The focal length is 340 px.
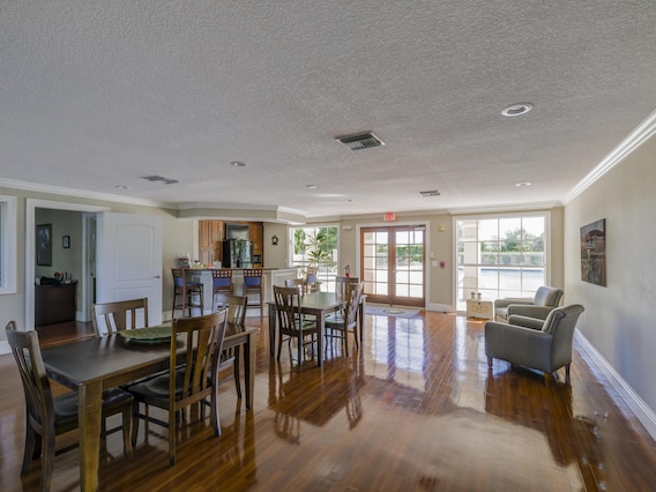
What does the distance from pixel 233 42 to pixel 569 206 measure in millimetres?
6294

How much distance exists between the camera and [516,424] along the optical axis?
269cm

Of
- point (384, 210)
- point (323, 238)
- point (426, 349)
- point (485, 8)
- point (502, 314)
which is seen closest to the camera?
point (485, 8)

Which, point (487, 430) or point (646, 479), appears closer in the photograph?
point (646, 479)

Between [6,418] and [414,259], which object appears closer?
[6,418]

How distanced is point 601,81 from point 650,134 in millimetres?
1131

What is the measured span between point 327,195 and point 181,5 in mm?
4526

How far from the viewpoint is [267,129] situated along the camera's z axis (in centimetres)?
266

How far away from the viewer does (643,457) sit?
89.3 inches

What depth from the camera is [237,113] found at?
2356 mm

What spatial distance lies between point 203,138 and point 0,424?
2851 mm

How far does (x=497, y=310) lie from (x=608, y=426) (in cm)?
329

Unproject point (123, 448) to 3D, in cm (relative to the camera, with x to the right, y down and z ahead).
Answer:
(-145, 143, 238)

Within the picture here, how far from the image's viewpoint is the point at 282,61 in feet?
5.59

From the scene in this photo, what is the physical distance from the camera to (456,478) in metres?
2.05

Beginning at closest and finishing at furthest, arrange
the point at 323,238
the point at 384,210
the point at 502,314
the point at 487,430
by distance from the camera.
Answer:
the point at 487,430 < the point at 502,314 < the point at 384,210 < the point at 323,238

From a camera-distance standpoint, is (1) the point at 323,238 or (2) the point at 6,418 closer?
(2) the point at 6,418

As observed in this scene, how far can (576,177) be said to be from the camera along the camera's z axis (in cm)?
430

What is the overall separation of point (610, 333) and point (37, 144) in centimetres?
595

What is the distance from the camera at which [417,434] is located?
254 cm

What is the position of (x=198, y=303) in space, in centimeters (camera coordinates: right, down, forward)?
(-262, 116, 679)

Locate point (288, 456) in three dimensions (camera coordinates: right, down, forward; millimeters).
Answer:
(-270, 1434, 2283)

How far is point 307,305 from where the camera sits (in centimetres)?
424
